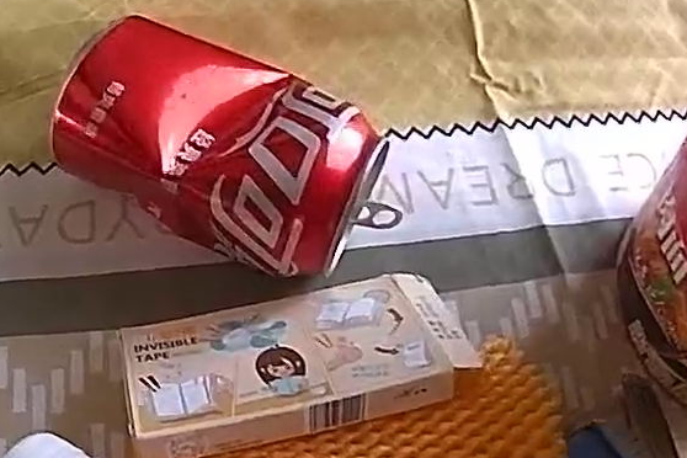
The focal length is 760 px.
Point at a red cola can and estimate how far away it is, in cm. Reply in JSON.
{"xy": [256, 166], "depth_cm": 23.7}
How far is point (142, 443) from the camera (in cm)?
21.3
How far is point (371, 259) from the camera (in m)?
0.286
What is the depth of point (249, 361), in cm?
23.7
